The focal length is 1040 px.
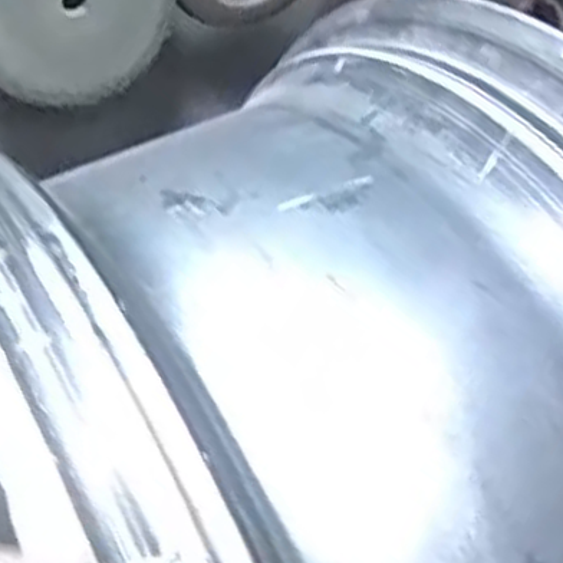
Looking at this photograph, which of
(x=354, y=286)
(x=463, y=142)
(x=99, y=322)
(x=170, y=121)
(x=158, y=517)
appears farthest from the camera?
(x=170, y=121)

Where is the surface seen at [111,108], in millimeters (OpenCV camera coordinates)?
(-117, -119, 721)

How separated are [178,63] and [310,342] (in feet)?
1.461

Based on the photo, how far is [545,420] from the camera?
301 millimetres

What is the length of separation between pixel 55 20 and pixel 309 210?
0.321 m

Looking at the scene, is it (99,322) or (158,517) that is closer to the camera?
(158,517)

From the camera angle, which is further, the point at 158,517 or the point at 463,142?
the point at 463,142

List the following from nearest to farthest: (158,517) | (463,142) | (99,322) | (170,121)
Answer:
(158,517) < (99,322) < (463,142) < (170,121)

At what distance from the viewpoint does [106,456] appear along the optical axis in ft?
0.831

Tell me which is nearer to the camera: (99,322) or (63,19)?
(99,322)

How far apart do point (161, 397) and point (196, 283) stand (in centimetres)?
6.2

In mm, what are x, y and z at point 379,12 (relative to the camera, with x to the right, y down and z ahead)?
(43, -117, 445)

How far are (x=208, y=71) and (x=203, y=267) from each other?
16.68 inches

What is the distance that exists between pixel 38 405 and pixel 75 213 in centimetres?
11.8

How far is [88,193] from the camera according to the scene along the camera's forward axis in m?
0.382

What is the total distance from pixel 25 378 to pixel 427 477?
0.111 meters

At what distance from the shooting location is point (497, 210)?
338mm

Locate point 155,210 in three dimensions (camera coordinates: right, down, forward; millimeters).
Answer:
(-43, -24, 356)

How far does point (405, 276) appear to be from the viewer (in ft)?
1.071

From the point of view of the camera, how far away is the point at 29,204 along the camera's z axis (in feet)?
1.043

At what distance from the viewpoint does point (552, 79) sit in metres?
0.359

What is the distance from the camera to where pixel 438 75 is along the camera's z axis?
1.257 ft

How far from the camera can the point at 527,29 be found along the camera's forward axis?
370mm
